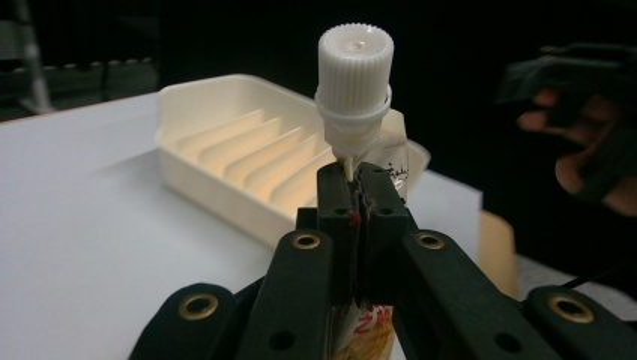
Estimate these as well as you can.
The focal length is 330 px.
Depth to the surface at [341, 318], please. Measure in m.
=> 0.080
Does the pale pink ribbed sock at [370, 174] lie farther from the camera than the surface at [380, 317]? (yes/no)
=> not in the image
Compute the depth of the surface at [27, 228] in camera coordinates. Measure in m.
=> 0.245
